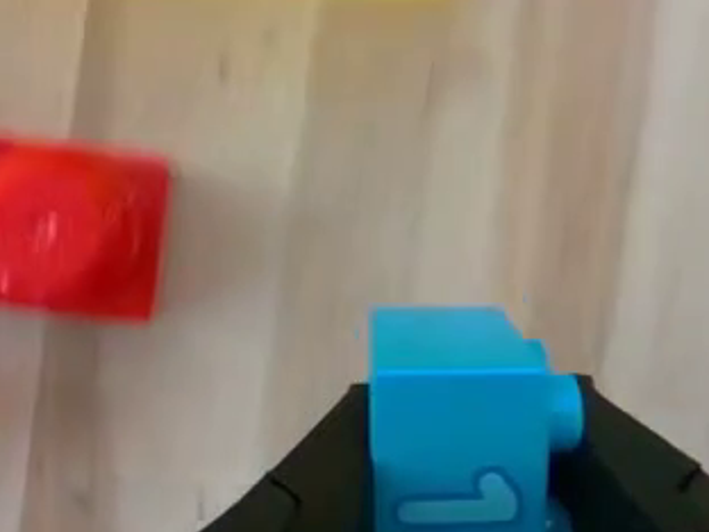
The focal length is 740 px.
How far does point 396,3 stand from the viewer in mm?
161

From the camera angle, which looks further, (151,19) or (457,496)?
(151,19)

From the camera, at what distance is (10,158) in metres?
0.12

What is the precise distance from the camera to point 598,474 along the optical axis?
0.243 feet

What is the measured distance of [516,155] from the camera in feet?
0.55

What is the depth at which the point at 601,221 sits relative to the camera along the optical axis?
0.557 ft

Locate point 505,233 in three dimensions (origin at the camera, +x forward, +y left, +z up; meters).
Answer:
(0.167, -0.034, 0.007)

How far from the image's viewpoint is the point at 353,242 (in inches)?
6.37

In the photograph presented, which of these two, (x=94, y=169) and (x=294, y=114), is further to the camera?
(x=294, y=114)

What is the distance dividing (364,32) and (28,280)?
0.09 metres

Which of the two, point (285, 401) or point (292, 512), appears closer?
point (292, 512)

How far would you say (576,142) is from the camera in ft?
0.55

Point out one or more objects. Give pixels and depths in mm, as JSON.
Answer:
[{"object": "blue brick", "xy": [462, 478], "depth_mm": 79}]

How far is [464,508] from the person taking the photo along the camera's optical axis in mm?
80

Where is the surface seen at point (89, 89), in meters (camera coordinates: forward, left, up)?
(0.153, 0.054, 0.036)

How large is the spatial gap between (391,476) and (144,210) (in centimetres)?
7.0

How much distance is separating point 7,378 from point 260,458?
0.179 feet
